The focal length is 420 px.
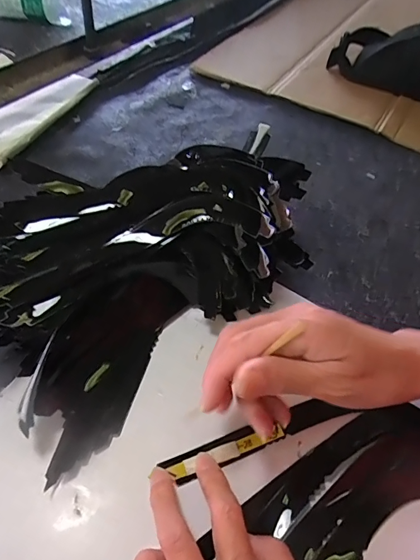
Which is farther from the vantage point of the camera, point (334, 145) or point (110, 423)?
point (334, 145)

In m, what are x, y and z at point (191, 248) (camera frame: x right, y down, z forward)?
(-0.015, -0.025, 0.337)

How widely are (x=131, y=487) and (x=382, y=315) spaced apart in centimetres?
25.8

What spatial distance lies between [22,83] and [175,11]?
0.339m

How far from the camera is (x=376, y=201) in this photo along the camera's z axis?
1.581 ft

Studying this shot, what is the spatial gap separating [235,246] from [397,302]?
0.177 m

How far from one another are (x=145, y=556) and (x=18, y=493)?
9.6 centimetres

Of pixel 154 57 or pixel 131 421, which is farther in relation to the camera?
pixel 154 57

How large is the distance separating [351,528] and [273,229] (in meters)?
0.206

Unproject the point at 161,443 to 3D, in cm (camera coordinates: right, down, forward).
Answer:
(-3.4, 11.6, 29.2)

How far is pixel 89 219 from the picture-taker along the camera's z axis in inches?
12.89

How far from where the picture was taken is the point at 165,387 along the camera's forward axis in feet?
1.049

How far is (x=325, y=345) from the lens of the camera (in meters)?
0.221

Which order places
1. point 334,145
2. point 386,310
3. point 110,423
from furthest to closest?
point 334,145 → point 386,310 → point 110,423

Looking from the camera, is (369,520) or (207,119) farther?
(207,119)

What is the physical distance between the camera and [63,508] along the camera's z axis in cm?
26.1

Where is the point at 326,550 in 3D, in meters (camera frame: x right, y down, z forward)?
(0.072, 0.168, 0.255)

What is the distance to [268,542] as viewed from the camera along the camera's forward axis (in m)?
0.242

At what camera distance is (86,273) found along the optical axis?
0.305 metres

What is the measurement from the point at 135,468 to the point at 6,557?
8.6 centimetres

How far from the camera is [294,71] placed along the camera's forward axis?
644 mm

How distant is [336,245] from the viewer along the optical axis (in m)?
0.428

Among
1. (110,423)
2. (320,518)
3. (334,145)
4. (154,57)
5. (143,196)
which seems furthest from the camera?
(154,57)
